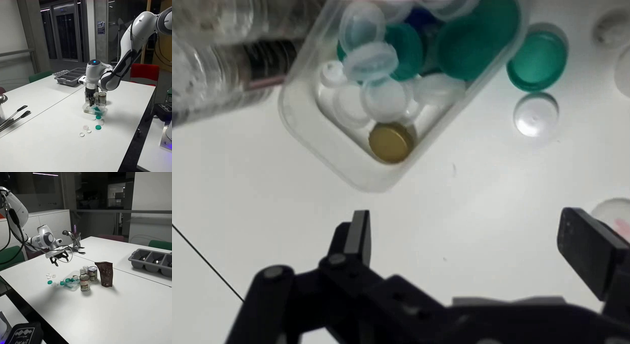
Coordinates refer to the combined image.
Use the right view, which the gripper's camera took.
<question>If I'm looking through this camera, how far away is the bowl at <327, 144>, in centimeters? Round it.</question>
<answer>It's roughly 32 centimeters from the lens.</answer>
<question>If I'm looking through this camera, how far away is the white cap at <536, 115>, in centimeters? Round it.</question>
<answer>It's roughly 26 centimeters from the lens.</answer>
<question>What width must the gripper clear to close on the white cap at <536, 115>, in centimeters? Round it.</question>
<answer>Close to 3 centimeters.</answer>
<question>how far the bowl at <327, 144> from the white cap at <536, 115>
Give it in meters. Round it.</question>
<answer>Looks like 0.18 meters.</answer>
